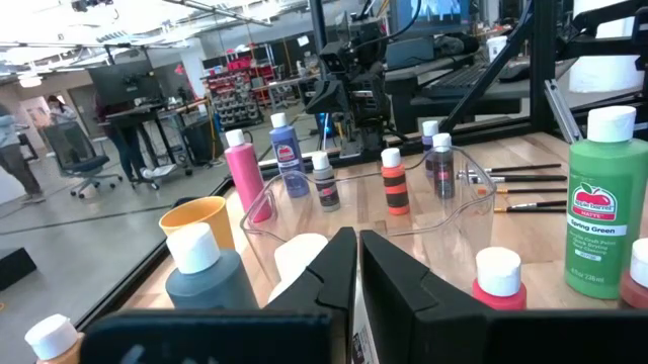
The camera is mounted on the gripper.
What's the along-axis gap between the gripper tips and the tray near (441, 233)?
[A] 18.0 centimeters
[B] 10.2 centimeters
Answer: [A]
In this image, is the cup near (178, 217) less than 20 centimeters from the tips of the fingers?
[A] No
[B] Yes
Answer: [A]
How far left or right should I steer the arm to line up with the tray near (441, 233)?
[A] right by 9.8 centimeters
[B] left by 9.8 centimeters
Answer: [A]
